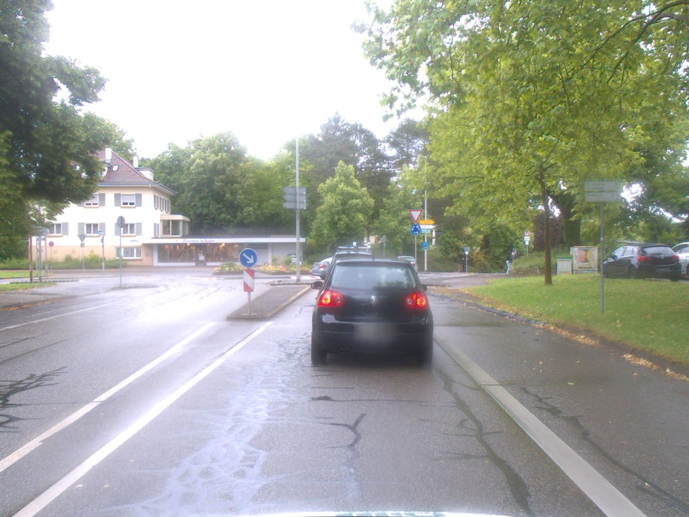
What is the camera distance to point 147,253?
263ft

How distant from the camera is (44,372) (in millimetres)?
9352

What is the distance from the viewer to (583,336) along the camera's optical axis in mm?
13627

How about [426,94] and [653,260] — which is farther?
[653,260]

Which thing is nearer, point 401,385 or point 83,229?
point 401,385

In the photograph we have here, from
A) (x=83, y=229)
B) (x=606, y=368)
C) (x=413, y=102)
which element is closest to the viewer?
(x=606, y=368)

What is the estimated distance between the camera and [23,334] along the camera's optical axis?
46.9ft

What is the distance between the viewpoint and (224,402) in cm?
725

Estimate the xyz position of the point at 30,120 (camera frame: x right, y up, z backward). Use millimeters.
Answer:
(-11130, 4657, -24791)

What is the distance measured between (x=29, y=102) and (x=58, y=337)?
41.8ft

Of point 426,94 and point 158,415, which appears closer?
point 158,415

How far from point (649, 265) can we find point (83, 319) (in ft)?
65.3

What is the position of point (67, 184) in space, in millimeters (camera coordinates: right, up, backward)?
(-10582, 2711, -26724)

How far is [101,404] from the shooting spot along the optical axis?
23.2ft

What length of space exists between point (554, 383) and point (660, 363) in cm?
275

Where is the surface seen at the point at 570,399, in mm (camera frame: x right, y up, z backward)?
(2461, -1459, -7548)

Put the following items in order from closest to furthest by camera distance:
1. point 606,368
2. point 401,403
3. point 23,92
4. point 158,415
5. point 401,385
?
point 158,415
point 401,403
point 401,385
point 606,368
point 23,92

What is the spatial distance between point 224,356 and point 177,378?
6.62 ft

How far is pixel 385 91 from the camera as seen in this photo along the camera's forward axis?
13069 mm

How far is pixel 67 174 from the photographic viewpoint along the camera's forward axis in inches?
1044

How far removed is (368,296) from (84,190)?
21706mm

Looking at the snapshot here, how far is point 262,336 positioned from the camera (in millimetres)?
13052

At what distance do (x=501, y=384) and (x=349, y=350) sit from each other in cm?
207
